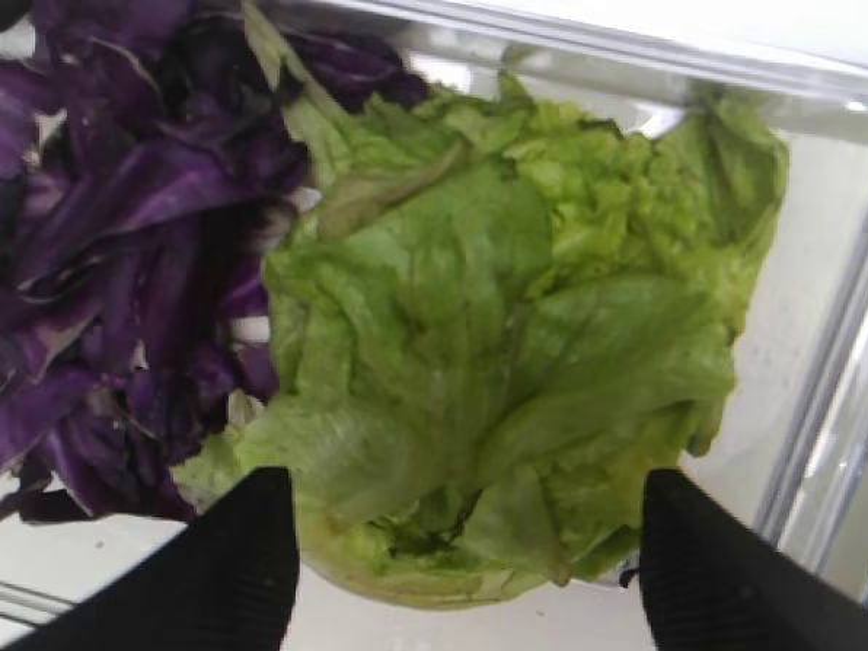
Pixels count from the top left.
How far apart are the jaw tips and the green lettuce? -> 0.046 m
